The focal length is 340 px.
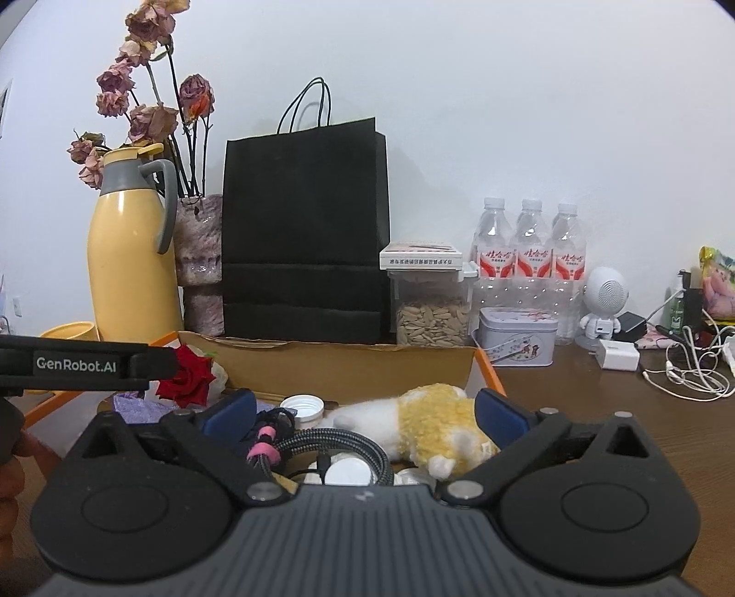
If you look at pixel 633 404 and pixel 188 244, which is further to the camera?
pixel 188 244

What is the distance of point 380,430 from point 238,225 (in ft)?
1.293

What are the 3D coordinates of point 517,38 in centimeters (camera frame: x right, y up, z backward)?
(26.5, 47.1, -41.9)

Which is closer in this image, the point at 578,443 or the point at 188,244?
the point at 578,443

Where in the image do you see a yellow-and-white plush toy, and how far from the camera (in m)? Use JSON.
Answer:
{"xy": [427, 413], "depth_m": 0.208}

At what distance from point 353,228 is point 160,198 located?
0.290m

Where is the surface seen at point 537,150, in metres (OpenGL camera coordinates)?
(0.280, 0.258, -0.471)

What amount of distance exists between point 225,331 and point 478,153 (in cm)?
50.4

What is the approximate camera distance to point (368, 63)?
486 mm

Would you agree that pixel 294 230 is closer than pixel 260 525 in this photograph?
No

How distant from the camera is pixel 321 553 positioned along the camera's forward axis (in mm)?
41

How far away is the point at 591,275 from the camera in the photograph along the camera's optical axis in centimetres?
46.2

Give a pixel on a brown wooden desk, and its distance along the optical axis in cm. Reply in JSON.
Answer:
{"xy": [597, 413], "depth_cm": 29.0}

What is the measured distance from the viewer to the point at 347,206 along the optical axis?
44.3cm

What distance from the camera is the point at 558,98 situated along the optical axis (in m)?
0.436

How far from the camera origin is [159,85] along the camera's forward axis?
0.544 metres

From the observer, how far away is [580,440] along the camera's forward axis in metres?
0.075

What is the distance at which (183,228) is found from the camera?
1.589 feet

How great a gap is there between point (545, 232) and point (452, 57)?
33.7cm
